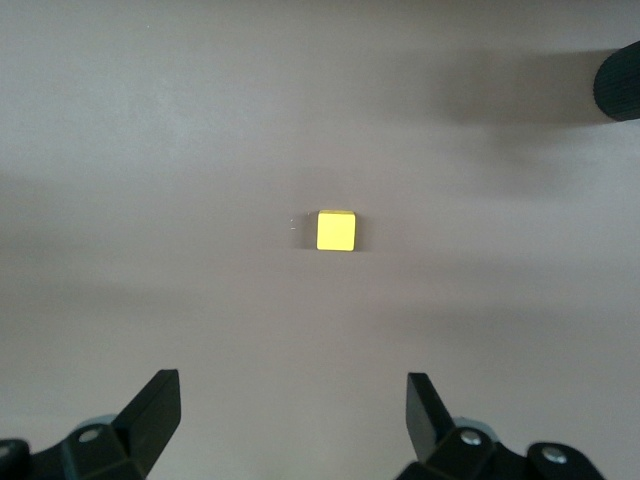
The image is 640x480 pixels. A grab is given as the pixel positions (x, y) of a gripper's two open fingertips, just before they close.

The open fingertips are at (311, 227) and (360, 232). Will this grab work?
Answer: Yes

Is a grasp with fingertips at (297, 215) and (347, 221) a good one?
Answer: No

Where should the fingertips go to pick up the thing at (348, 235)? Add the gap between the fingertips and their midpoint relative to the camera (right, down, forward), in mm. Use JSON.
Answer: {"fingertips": [[310, 227], [360, 229]], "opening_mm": 69, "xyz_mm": [18, -18, 538]}

